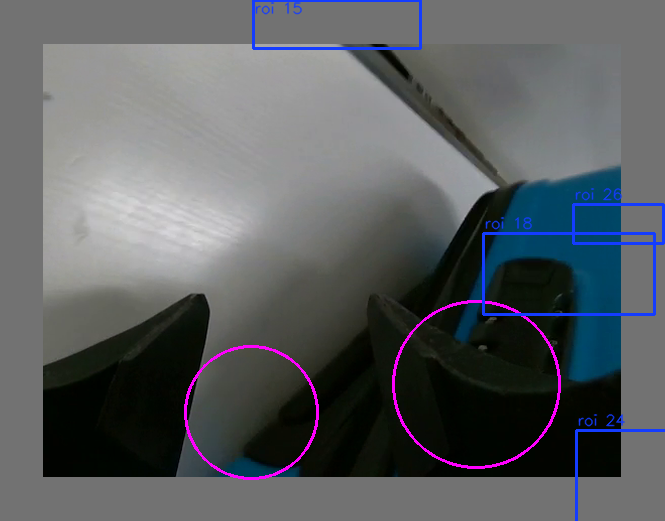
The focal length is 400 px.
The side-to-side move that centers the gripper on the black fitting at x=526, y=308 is 11.1 centimetres right.
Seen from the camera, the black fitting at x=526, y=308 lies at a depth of 18.3 centimetres.
